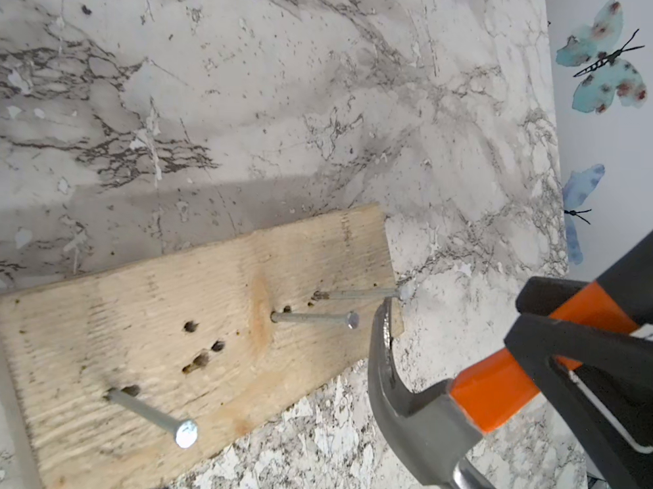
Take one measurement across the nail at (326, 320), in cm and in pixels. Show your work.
True span ~ 3.9 cm
Endpoints: (271, 320), (358, 320)
Span in the image = 358 - 271 = 87 px
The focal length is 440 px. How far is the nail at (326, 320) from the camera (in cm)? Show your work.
Depth = focal length * true span / span in the image = 440 * 3.9 / 87 = 19.7 cm
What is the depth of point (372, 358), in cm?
19.4
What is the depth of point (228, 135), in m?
0.25
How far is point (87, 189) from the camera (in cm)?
19.4
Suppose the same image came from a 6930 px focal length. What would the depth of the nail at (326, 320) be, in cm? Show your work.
Depth = focal length * true span / span in the image = 6930 * 3.9 / 87 = 310.7 cm
